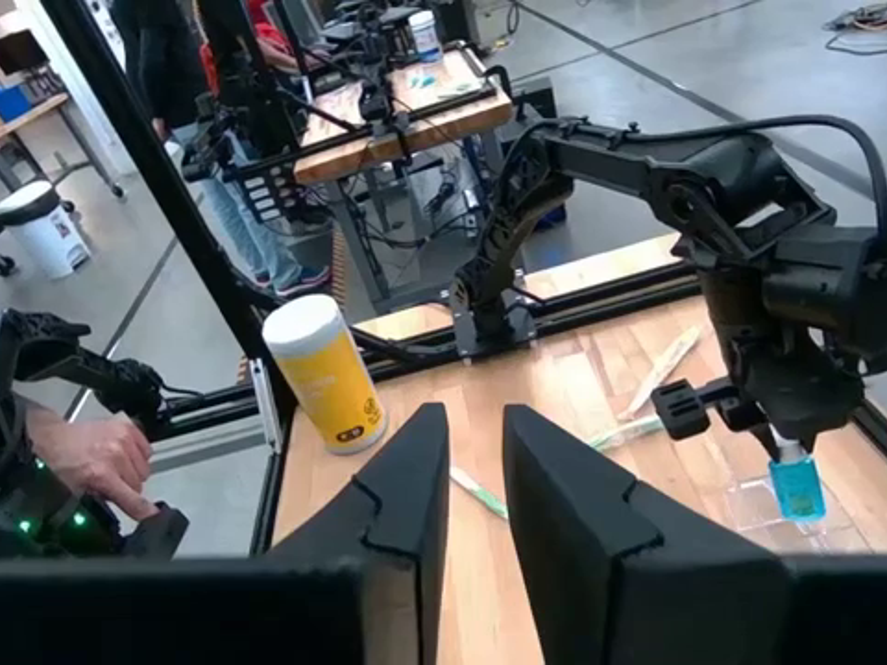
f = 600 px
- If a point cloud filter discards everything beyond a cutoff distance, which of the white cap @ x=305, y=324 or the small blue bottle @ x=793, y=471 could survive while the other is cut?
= the small blue bottle
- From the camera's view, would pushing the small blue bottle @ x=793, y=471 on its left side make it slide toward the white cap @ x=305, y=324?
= no
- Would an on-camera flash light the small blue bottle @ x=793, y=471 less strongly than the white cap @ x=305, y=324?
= no
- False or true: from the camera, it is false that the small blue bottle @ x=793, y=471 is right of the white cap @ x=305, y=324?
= false
